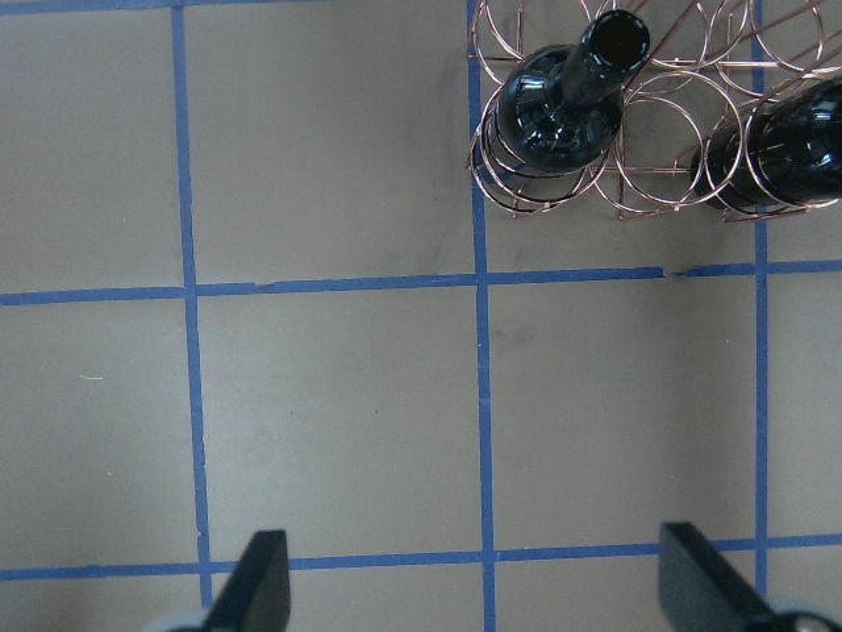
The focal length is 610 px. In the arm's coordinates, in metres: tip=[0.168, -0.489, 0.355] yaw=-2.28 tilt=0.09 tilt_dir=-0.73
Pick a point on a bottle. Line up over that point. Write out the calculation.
Bottle: at (793, 144)
Spot straight below the gripper: (439, 384)
Gap right in the picture ~ 0.208 m
Gap up in the picture ~ 0.157 m
Picture right, in the arm's axes = (cos(yaw), sin(yaw)) = (cos(-2.28), sin(-2.28)) = (-0.651, -0.759)
Picture up, in the arm's axes = (-sin(yaw), cos(yaw)) = (0.759, -0.651)
Move = gap right * picture right + gap up * picture up = 0.208 * (-0.651, -0.759) + 0.157 * (0.759, -0.651) = (-0.016, -0.260) m
Target = tip + move = (0.168, -0.489) + (-0.016, -0.260) = (0.152, -0.749) m
Length of the move = sqrt((-0.016)**2 + (-0.260)**2) = 0.260 m
Lined up already (within 0.02 m)? 0.260 >= 0.02, so no
